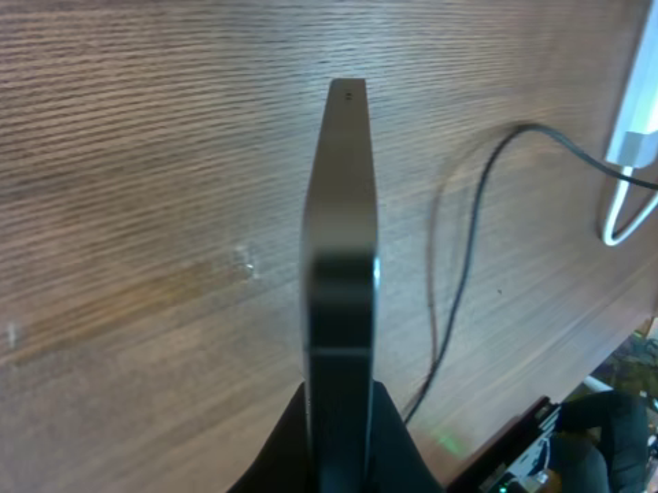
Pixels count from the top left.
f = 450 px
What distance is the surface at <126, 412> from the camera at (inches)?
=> 7.2
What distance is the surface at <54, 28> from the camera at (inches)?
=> 4.8
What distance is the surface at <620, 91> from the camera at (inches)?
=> 13.6
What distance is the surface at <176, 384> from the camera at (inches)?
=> 7.6
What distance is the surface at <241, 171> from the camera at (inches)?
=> 6.8
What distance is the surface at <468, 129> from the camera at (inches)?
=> 9.7
